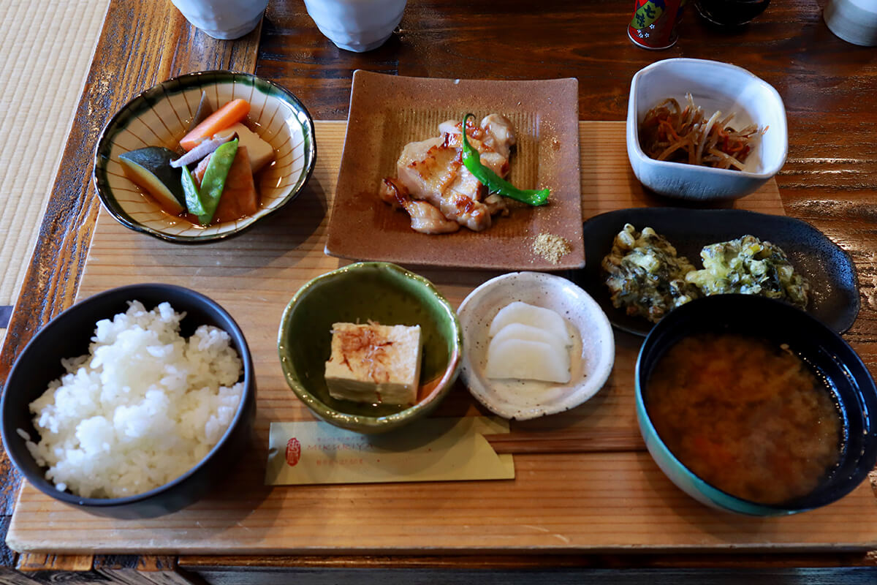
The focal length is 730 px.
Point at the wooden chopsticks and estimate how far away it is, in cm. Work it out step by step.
Location: (568, 441)
Opposite edges: (487, 441), (642, 439)
Size in pixels = sqrt((642 - 487)^2 + (441 - 439)^2) = 155 px
Real size: about 7.8 cm
Depth = focal length * real size / size in pixels = 730 * 7.8 / 155 = 36.7 cm
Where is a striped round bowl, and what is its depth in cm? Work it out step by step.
Location: (174, 122)
Opposite edges: (95, 172), (312, 123)
Size in pixels = sqrt((312 - 95)^2 + (172 - 123)^2) = 222 px
Real size: about 13.4 cm
Depth = focal length * real size / size in pixels = 730 * 13.4 / 222 = 44.1 cm
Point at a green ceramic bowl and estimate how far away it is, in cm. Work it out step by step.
Location: (363, 306)
Opposite edges: (277, 341), (461, 336)
Size in pixels = sqrt((461 - 277)^2 + (341 - 336)^2) = 184 px
Real size: about 9.4 cm
Depth = focal length * real size / size in pixels = 730 * 9.4 / 184 = 37.3 cm
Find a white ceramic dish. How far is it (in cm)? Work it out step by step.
Location: (711, 99)
Opposite edges: (628, 99), (786, 152)
Size in pixels = sqrt((786 - 628)^2 + (152 - 99)^2) = 167 px
Real size: about 10.2 cm
Depth = focal length * real size / size in pixels = 730 * 10.2 / 167 = 44.6 cm
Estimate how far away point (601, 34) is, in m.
0.553
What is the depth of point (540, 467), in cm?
36.2
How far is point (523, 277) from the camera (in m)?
0.396
